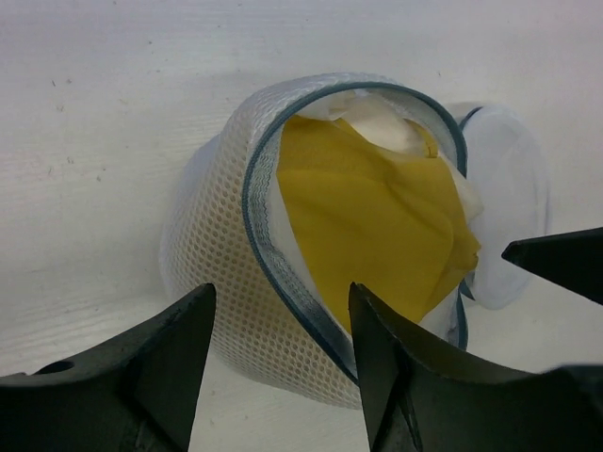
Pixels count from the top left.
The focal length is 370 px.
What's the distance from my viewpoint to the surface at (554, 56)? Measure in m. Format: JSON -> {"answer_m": 0.34}
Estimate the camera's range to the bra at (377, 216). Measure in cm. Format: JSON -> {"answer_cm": 18}
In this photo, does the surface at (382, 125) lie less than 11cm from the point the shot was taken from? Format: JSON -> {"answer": false}
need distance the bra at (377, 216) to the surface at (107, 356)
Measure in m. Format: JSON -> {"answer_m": 0.13}
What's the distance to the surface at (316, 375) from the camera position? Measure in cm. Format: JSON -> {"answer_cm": 17}
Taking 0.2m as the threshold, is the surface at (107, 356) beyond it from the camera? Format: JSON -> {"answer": false}
